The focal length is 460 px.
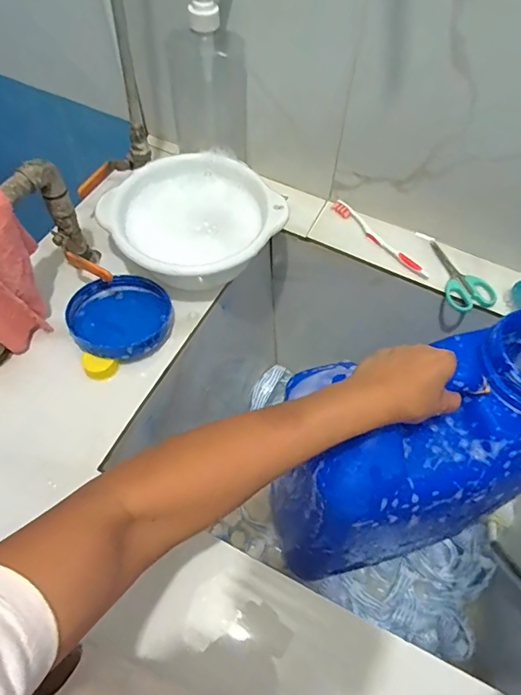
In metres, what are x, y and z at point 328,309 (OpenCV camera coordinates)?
(0.138, -0.078, 0.941)

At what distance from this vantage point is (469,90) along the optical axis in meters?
0.503

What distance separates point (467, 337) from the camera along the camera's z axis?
508mm

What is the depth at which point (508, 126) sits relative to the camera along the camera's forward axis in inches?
20.08

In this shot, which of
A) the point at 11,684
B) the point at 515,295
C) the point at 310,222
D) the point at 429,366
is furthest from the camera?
the point at 310,222

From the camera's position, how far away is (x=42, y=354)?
0.574 meters

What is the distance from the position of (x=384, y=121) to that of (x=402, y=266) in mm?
188

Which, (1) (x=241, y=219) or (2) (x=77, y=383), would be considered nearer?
(2) (x=77, y=383)

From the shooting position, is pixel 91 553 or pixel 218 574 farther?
pixel 218 574

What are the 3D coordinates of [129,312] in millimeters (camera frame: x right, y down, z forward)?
(-166, -44, 593)

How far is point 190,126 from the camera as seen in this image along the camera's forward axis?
65.7 centimetres

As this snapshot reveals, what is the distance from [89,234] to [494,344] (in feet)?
1.774

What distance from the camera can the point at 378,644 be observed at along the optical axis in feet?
1.401

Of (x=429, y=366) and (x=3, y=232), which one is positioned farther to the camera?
(x=3, y=232)

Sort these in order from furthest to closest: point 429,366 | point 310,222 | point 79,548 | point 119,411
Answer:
point 310,222, point 119,411, point 429,366, point 79,548

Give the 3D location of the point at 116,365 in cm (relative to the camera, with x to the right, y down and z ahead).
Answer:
(-17.1, 2.1, 55.3)

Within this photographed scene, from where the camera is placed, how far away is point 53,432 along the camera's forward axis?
1.780 ft

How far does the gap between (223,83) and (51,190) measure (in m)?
0.265

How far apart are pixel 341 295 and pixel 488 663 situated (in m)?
0.649

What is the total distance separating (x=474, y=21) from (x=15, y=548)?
582mm

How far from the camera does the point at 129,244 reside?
564 millimetres

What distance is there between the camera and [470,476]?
1.495 feet

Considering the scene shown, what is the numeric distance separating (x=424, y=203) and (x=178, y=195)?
341mm
